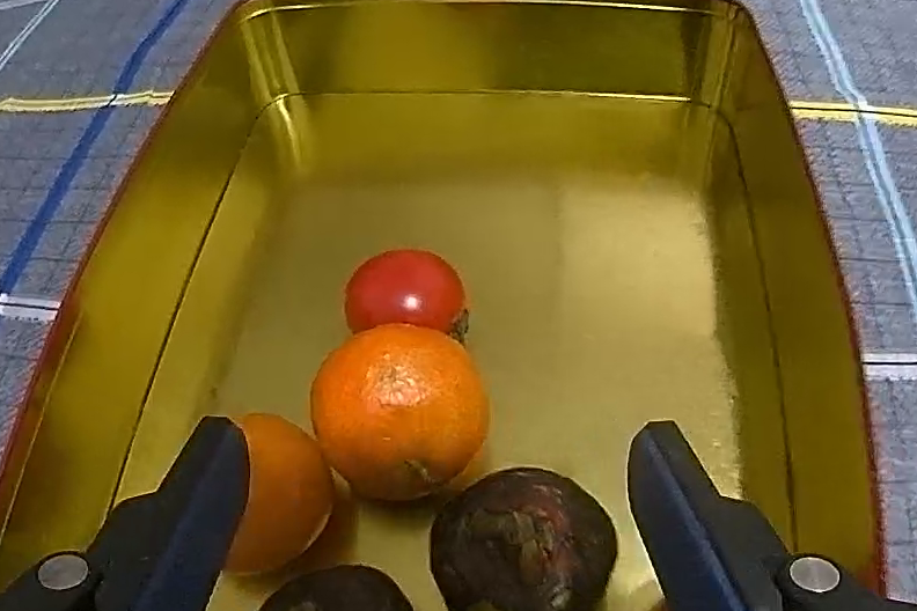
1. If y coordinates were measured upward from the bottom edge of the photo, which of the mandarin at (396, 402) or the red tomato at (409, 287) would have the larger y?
The red tomato
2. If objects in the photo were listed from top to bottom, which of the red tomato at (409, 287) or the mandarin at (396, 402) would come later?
The mandarin
